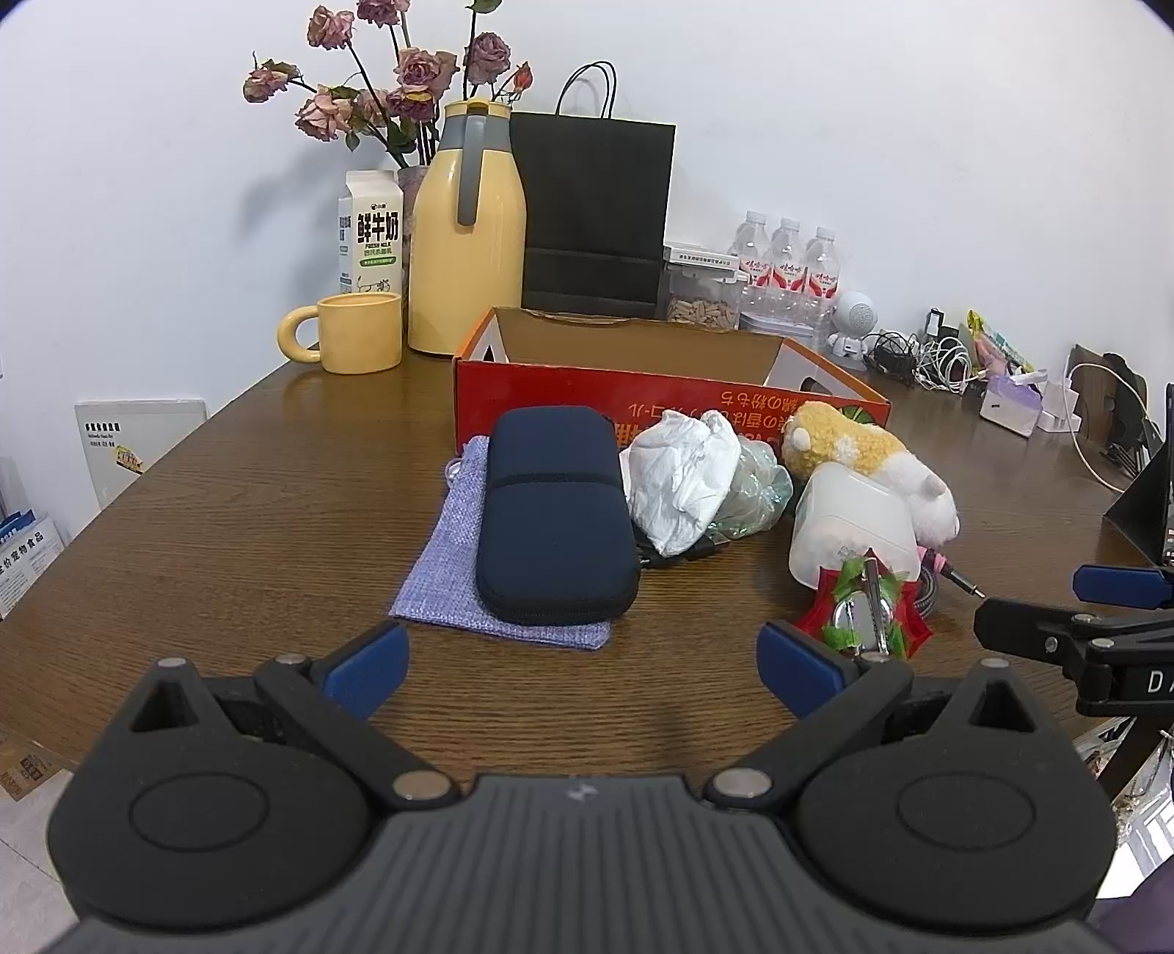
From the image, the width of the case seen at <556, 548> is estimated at 6.9 cm.
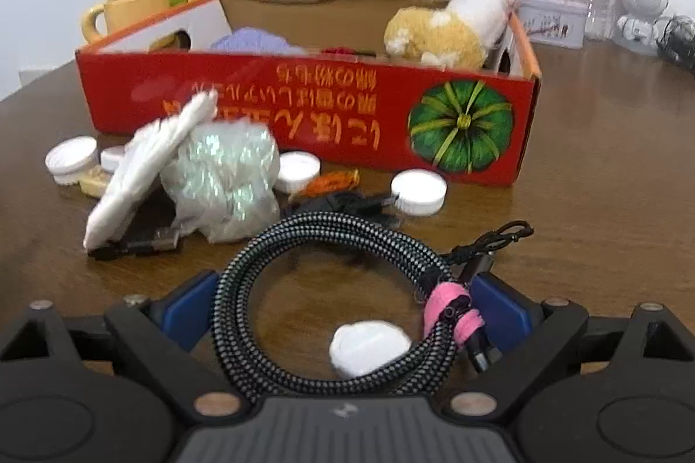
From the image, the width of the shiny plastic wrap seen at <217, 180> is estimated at 5.5 cm.
